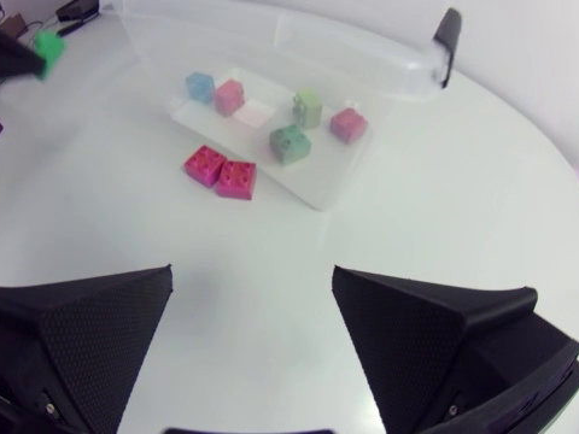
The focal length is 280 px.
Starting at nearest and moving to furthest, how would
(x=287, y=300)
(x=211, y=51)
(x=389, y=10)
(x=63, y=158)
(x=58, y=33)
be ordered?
(x=211, y=51) < (x=287, y=300) < (x=63, y=158) < (x=389, y=10) < (x=58, y=33)

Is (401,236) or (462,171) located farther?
(462,171)

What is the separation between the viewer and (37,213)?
0.232m

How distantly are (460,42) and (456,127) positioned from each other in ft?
0.746

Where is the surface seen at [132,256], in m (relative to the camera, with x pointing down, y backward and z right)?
(0.039, -0.227, -0.147)

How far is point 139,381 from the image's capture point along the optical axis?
177 mm

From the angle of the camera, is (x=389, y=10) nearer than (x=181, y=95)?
No

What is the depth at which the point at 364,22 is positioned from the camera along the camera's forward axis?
44.9 centimetres

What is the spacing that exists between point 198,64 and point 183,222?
0.144 m

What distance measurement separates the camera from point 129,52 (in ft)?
1.267

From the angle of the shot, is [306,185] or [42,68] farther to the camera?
[306,185]

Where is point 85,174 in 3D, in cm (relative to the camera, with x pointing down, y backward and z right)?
(-5.0, -26.2, -24.5)

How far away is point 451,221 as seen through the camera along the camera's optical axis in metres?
0.267

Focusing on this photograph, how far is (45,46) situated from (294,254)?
259 mm

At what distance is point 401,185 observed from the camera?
282mm

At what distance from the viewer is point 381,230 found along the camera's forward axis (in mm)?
257

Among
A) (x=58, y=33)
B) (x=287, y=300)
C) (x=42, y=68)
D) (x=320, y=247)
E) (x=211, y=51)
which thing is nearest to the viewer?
(x=42, y=68)

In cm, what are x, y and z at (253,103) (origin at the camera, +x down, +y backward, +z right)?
(-8.8, -19.9, -2.6)

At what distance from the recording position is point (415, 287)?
0.222 ft

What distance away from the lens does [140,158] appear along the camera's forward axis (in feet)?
0.904

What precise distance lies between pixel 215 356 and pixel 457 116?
44.5cm

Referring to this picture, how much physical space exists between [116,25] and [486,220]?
839 millimetres

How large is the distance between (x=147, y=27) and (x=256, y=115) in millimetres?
124
